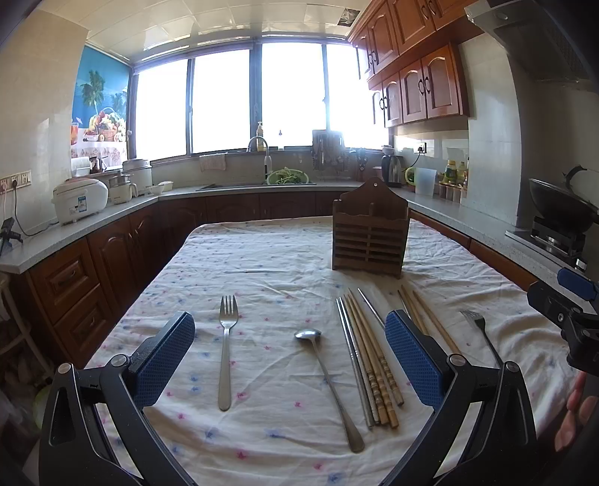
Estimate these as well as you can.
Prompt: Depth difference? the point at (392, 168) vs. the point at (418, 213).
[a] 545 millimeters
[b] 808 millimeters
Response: [a]

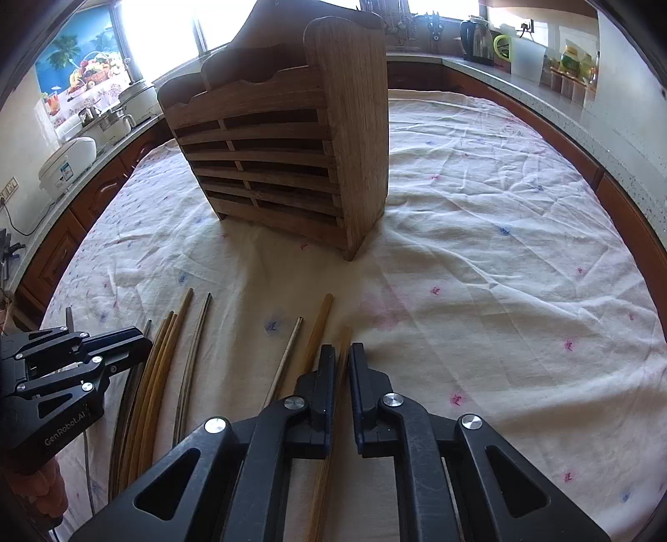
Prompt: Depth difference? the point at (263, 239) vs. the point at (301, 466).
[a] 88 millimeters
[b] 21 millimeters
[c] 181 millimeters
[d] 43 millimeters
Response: [a]

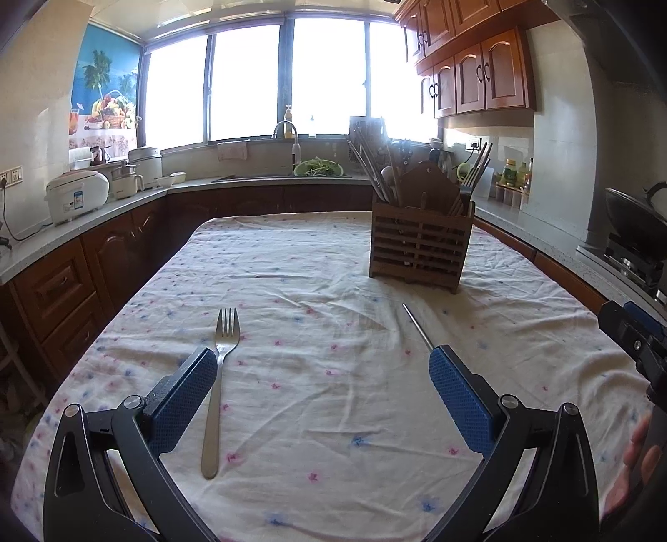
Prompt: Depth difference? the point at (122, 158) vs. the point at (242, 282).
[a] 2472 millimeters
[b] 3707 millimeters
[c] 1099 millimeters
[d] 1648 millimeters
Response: [c]

